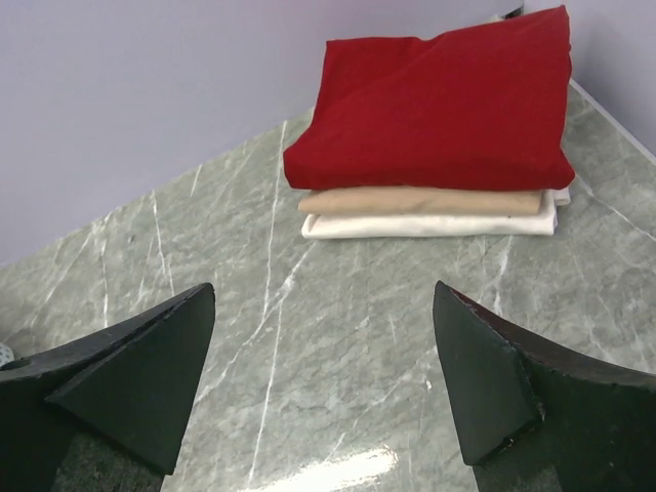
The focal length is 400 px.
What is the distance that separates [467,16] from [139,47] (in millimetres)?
425

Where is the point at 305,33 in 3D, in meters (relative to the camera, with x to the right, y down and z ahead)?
(-0.038, -0.269, 0.513)

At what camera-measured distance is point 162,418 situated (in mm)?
105

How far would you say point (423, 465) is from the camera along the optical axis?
31.1 cm

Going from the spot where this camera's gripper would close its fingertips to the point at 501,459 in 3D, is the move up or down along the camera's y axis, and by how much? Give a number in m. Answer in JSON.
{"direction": "down", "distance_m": 0.028}

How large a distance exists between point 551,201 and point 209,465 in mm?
394

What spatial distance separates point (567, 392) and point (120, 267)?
0.62 meters

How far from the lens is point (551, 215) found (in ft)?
1.13

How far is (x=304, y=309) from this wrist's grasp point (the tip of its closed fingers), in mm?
280

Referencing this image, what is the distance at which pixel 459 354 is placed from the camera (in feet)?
0.38

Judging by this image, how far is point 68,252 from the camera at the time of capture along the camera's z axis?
0.65 metres

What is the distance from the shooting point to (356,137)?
1.281 feet

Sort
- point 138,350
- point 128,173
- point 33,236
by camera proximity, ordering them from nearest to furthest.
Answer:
point 138,350 < point 128,173 < point 33,236

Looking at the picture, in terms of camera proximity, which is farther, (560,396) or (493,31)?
(493,31)

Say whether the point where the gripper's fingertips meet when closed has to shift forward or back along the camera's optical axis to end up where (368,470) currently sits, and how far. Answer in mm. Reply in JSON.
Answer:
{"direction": "forward", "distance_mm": 174}

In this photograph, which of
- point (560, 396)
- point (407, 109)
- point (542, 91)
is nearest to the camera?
point (560, 396)

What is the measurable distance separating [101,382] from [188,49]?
517mm

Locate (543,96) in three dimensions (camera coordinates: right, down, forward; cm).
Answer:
(17.3, -12.3, 33.4)

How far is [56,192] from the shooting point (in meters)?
0.62

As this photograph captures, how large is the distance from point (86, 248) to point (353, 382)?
19.82 inches

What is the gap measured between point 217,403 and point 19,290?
0.47 meters

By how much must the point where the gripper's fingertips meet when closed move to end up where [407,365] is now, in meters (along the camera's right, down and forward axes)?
(0.068, 0.089, 0.205)

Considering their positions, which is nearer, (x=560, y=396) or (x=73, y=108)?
(x=560, y=396)

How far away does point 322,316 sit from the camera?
0.41 m

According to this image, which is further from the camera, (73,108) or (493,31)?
(73,108)

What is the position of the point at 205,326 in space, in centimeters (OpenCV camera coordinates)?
(-4.5, 2.9, 13.9)

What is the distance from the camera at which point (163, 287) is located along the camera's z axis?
20.49 inches
